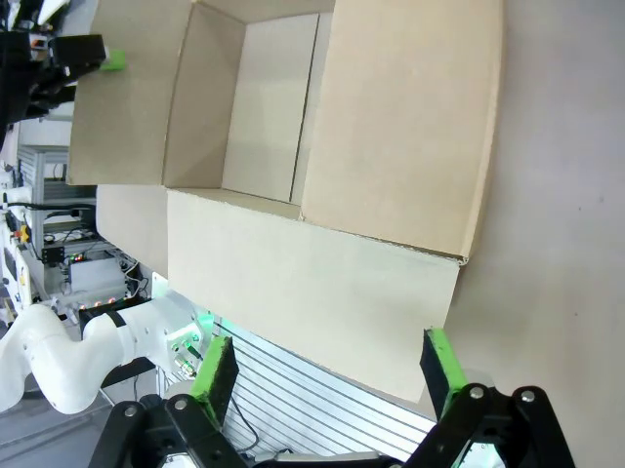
| the spot at pixel (110,90) depth | 32 centimetres. |
| farther item, the spot at pixel (366,413) vs the spot at pixel (35,206) | The spot at pixel (35,206). |
| distance from camera to the spot at pixel (533,246) | 29 centimetres. |
| estimated depth of the spot at pixel (103,224) | 71 centimetres. |
| nearest to cam (the spot at pixel (220,53)|the spot at pixel (412,280)) | The spot at pixel (412,280). |
